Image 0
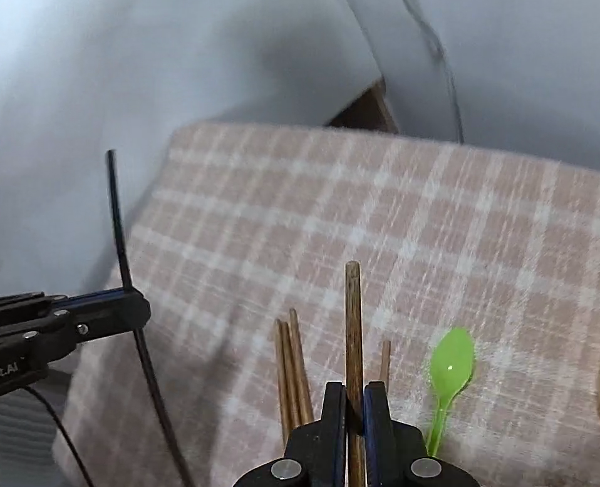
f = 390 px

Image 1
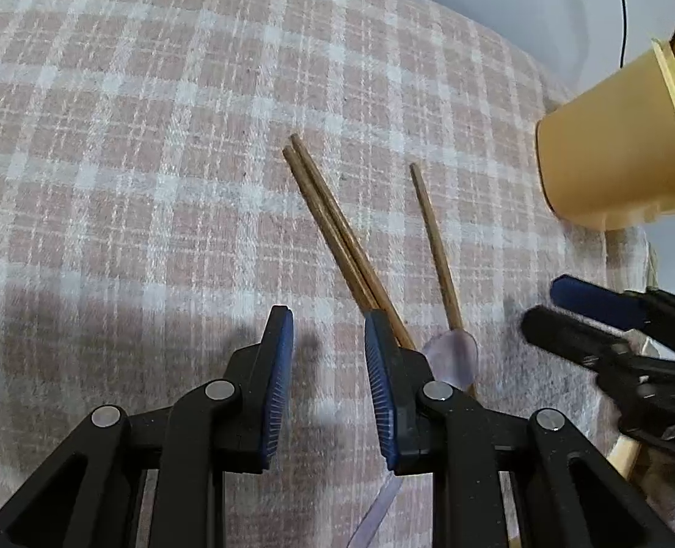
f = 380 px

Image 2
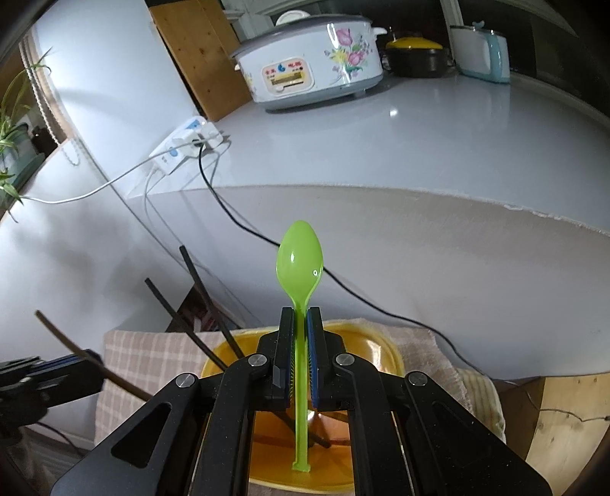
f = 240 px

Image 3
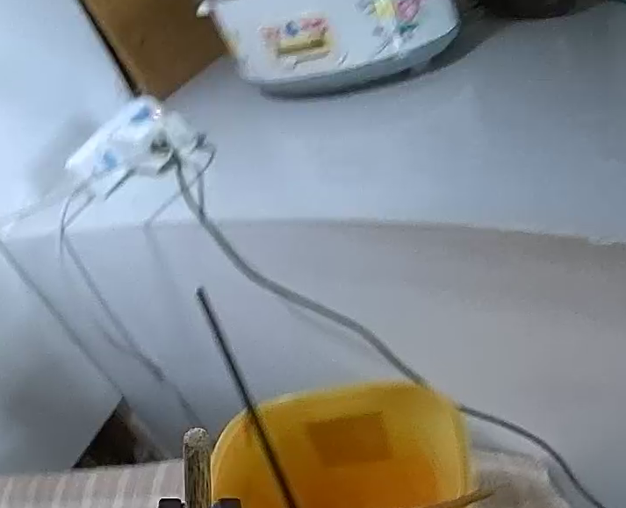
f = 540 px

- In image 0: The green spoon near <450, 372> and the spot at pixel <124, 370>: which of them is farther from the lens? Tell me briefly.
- Probably the spot at pixel <124, 370>.
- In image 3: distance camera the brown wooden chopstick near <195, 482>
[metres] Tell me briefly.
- About 0.108 m.
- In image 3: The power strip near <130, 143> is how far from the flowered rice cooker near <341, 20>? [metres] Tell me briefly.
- Approximately 0.231 m.
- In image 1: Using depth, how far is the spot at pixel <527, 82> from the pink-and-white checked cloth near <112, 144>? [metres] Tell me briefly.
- 0.312 m or so.
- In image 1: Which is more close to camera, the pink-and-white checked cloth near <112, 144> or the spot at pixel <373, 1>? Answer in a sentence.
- The pink-and-white checked cloth near <112, 144> is nearer the lens.
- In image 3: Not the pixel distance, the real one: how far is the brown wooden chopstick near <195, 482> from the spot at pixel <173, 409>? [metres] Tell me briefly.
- Around 0.622 m.
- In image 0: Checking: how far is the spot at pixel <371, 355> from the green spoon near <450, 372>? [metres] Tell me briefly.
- Just about 0.049 m.
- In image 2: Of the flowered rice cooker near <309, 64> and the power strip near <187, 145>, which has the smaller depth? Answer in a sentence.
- That would be the flowered rice cooker.
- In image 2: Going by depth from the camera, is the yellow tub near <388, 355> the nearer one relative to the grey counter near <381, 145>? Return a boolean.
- true
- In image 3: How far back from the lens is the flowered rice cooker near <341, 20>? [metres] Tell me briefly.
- Roughly 0.467 m.
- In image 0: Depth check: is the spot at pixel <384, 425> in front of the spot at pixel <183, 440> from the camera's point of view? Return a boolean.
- true
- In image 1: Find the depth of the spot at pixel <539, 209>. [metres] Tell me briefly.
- About 0.247 m from the camera.
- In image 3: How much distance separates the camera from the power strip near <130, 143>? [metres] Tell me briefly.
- 0.496 m from the camera.
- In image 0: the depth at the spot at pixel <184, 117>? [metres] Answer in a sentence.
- It's roughly 0.418 m from the lens.
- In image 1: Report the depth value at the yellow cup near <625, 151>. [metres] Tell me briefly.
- Roughly 0.178 m.
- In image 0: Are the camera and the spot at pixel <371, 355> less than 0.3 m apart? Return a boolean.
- true
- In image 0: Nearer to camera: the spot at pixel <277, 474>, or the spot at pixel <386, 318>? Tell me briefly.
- Looks like the spot at pixel <277, 474>.
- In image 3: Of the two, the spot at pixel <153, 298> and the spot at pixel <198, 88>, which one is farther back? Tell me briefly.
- The spot at pixel <198, 88>.
